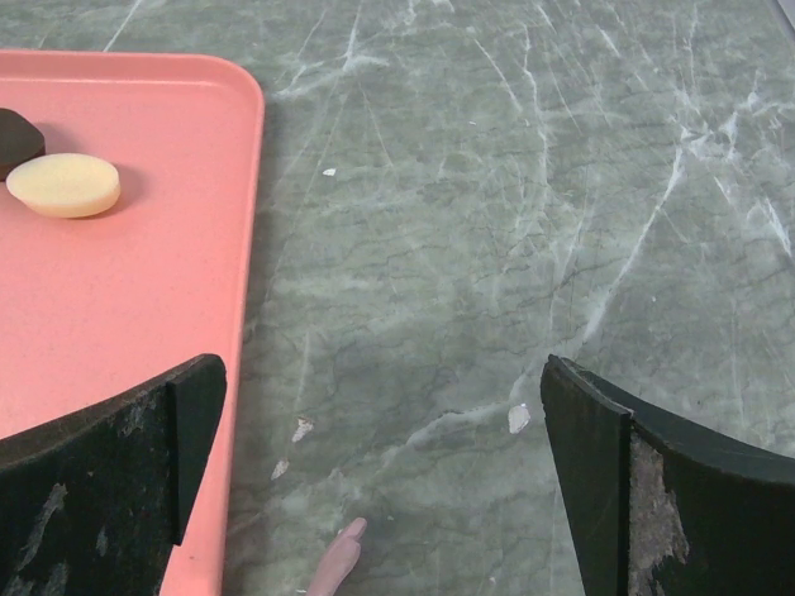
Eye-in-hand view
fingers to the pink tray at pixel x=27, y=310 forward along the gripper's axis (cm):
4.6
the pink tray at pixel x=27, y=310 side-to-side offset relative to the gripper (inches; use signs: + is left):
+5.4
